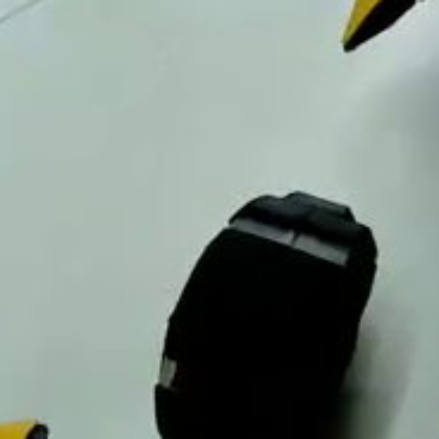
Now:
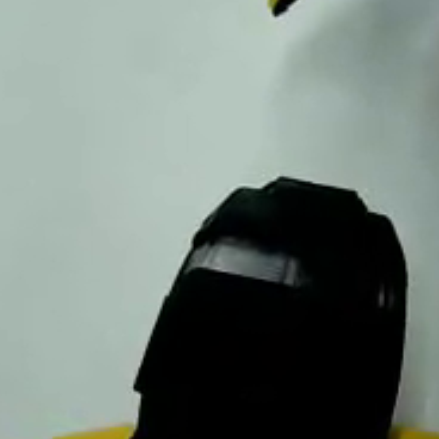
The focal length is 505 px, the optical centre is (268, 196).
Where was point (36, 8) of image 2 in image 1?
[135, 54]
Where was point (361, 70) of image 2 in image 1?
[407, 139]
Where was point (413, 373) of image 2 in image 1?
[415, 382]
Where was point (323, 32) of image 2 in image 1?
[379, 105]
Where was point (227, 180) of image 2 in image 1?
hidden
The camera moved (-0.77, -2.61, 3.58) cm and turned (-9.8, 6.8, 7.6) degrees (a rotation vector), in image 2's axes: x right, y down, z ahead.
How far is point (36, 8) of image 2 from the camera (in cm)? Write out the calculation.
Same point in image 1: (135, 54)
Lens distortion: too large to triangulate
Estimated depth: about 28.3 cm
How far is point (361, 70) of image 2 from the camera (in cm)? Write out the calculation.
Same point in image 1: (407, 139)
Lens distortion: too large to triangulate
Estimated depth: about 24.6 cm
